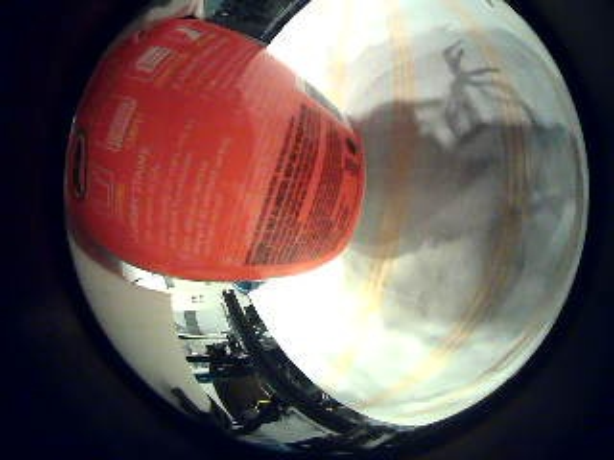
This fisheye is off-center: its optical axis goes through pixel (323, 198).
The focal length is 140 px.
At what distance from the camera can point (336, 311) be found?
0.10 metres

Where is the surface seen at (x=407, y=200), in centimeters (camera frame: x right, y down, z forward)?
(4.3, 0.5, 7.1)

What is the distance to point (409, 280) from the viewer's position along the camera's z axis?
0.210ft

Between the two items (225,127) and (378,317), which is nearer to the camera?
(225,127)

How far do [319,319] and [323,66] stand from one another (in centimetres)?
26.9

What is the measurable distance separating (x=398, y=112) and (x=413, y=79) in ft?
0.09

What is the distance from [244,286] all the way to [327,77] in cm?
33.8

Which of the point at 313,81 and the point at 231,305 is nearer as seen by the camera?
the point at 313,81

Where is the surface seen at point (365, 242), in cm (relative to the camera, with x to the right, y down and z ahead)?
(2.4, 3.2, 8.6)

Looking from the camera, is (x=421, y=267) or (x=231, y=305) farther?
(x=231, y=305)

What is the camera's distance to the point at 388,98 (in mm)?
81

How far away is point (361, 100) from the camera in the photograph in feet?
0.32

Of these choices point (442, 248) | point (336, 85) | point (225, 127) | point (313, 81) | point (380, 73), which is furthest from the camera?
point (313, 81)

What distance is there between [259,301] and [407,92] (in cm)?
35.9

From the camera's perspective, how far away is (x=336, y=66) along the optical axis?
0.12m

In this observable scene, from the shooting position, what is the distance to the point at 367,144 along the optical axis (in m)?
0.09

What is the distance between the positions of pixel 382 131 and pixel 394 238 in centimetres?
6.5

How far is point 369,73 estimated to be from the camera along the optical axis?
92 mm

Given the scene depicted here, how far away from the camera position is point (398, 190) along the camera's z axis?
0.247ft

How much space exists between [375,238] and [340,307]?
0.07 meters

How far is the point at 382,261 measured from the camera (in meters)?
0.08

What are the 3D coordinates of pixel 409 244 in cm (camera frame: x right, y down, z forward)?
(4.3, 2.8, 6.8)

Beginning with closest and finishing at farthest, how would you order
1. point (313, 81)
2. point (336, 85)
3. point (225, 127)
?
point (225, 127) < point (336, 85) < point (313, 81)
